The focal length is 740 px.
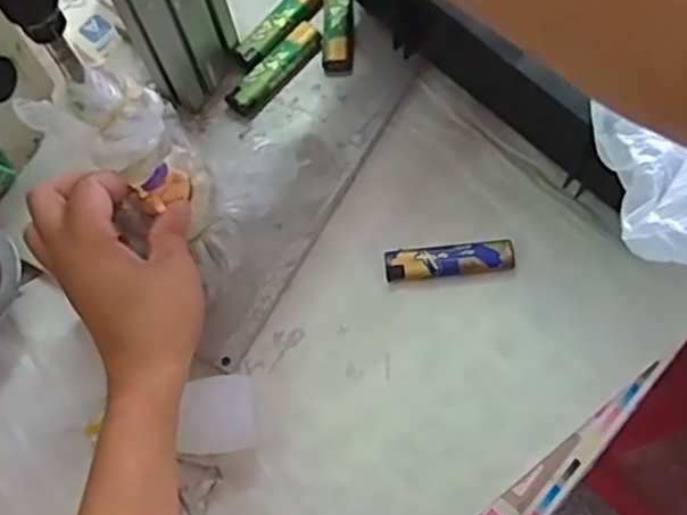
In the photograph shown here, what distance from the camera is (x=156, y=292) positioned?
15.33 inches

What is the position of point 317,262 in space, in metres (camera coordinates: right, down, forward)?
(-0.016, 0.003, 0.478)

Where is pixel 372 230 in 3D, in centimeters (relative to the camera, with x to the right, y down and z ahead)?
(1.9, -1.7, 48.5)

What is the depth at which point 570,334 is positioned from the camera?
0.451m

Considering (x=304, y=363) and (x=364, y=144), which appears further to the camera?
(x=364, y=144)

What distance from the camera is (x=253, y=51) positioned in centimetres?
52.6

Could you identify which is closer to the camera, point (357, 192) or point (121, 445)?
point (121, 445)

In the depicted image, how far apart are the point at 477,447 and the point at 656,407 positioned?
2.462 ft

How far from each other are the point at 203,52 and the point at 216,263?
14.6 centimetres

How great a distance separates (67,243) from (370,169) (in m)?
0.204

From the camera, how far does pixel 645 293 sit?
451mm

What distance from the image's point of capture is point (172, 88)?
505 mm

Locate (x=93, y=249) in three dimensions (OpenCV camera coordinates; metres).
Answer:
(-0.131, -0.004, 0.391)

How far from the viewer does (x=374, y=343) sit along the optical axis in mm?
457

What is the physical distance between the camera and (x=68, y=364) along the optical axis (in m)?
0.468

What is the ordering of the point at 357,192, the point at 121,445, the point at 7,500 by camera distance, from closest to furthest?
1. the point at 121,445
2. the point at 7,500
3. the point at 357,192

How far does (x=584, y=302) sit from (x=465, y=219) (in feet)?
0.298

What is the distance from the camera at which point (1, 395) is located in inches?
18.08

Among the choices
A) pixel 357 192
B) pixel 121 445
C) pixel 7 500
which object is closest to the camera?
pixel 121 445

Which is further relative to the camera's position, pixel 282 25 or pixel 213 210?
pixel 282 25

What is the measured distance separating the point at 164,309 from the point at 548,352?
23.0 cm

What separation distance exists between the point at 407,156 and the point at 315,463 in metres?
0.213

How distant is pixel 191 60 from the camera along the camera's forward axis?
0.494 meters
